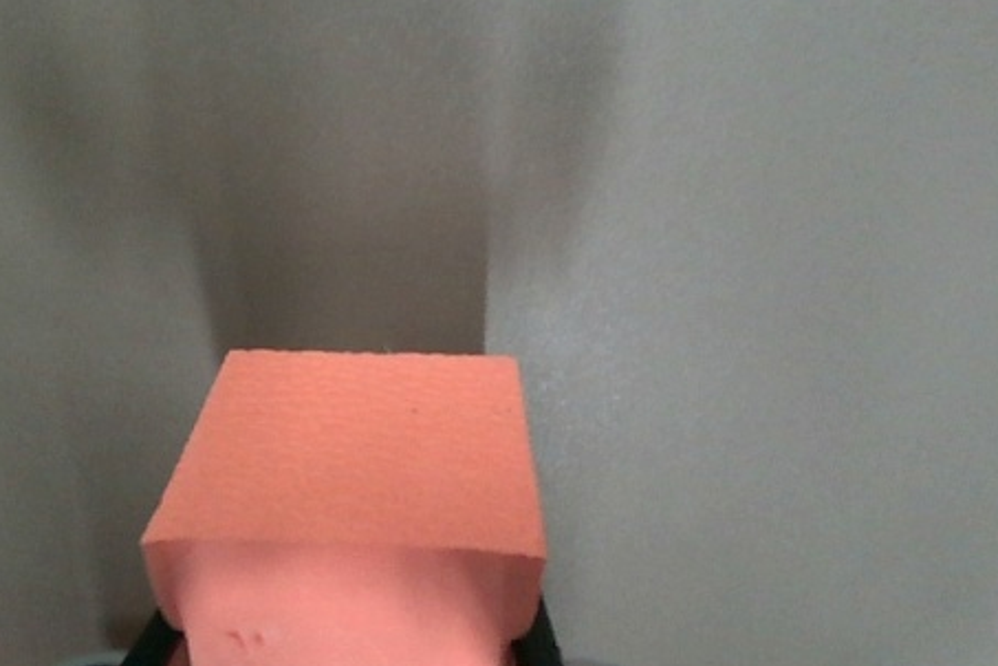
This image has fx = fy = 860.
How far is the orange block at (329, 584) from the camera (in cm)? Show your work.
Actual size ≈ 5.8 cm
Endpoints: (152, 581), (537, 589)
Size in pixels = √((537 − 152)² + (589 − 581)²) = 385 px
Distance = focal length × actual size ÷ size in pixels = 860 × 5.8 ÷ 385 = 13.0 cm
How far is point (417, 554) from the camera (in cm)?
12.3
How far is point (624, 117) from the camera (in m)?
0.191
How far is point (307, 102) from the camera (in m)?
0.193
